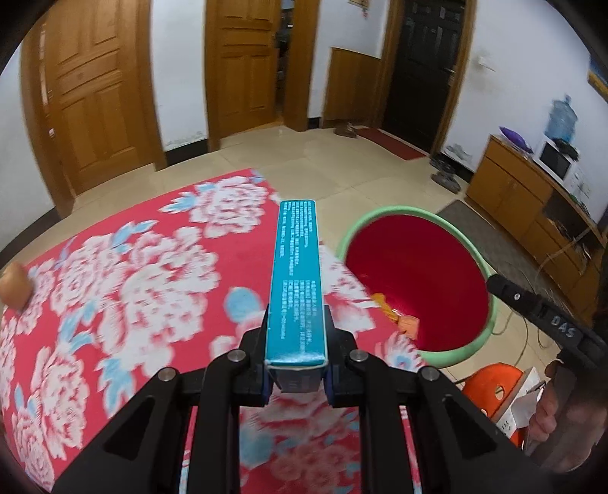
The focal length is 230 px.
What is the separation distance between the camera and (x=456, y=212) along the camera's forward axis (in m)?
1.348

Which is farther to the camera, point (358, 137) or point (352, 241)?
point (358, 137)

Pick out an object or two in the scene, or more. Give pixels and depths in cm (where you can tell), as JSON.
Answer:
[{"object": "red flowered tablecloth", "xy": [125, 289], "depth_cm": 20.1}, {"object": "orange fruit", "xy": [13, 283]}, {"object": "long teal box", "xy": [298, 277], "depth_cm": 9.1}]

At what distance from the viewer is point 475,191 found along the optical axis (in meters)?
1.347

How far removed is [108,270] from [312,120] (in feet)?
7.548

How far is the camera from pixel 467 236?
1.183 meters

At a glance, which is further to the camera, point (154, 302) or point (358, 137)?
point (358, 137)

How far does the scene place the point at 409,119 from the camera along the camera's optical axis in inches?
83.16

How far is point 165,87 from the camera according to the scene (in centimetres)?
106.2

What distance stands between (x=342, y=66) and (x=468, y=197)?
165.1cm

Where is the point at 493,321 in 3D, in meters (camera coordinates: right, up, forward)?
(0.241, -0.088, 0.210)

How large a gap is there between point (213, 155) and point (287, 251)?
180.8 centimetres

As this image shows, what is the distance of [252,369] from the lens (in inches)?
2.81

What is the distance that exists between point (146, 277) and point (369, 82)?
9.013ft

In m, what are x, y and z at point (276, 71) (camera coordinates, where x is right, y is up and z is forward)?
(-0.245, 1.786, 1.810)

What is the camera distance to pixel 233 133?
6.352 ft

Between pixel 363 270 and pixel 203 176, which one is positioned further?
pixel 203 176

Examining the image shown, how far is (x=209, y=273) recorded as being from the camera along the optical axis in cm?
22.9
